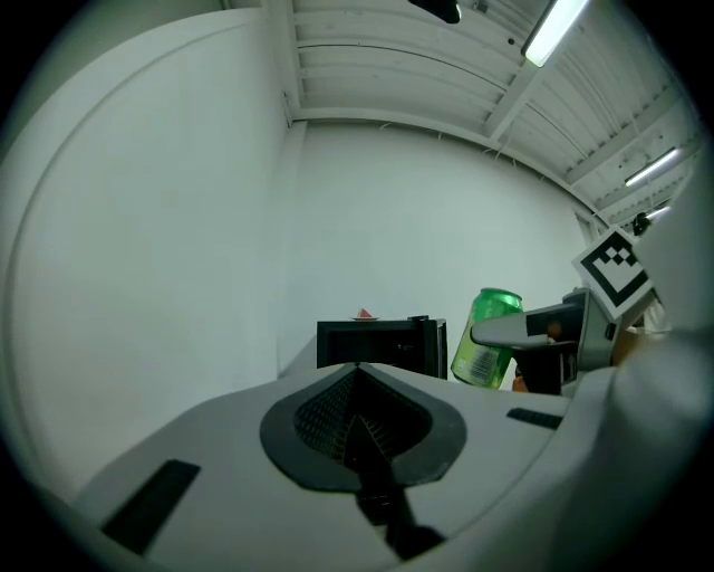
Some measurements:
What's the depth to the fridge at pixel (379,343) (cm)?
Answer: 60.4
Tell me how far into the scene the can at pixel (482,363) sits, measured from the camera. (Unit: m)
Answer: 0.144
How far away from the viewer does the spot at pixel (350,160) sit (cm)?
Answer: 113.8
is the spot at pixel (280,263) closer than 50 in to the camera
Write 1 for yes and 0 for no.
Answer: 1
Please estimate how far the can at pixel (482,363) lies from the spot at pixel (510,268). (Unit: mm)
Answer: 1420
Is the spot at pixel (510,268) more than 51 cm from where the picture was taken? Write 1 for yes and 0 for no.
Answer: 1
